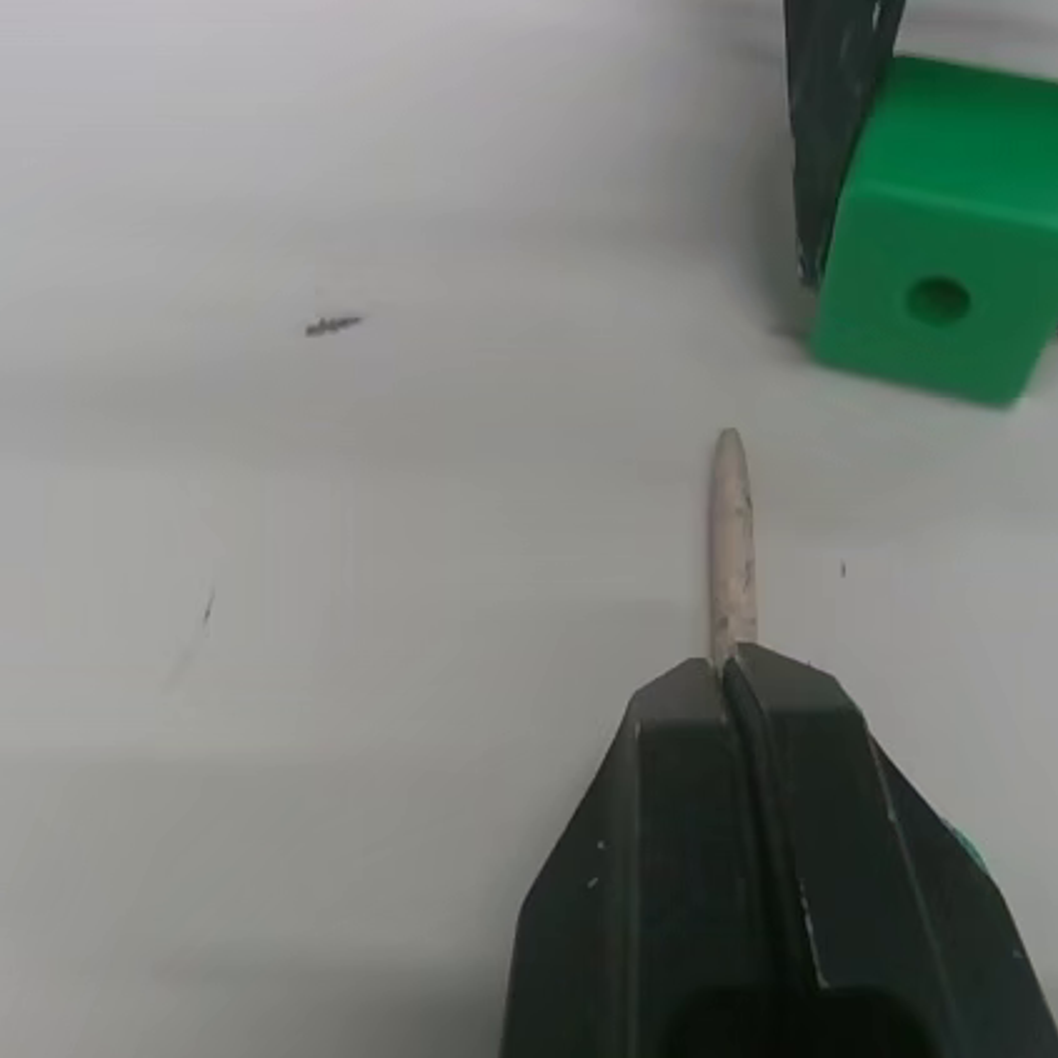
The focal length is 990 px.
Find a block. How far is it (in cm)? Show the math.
Pixel: (966, 221)
Opposite edges: (927, 386), (1002, 72)
Size in the image = √((1002 − 927)² + (386 − 72)²) = 323 px
Actual size ≈ 3.8 cm
Depth = focal length × actual size ÷ size in the image = 990 × 3.8 ÷ 323 = 11.6 cm
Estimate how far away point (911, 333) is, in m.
0.122
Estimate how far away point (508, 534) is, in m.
0.113
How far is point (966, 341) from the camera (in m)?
0.120
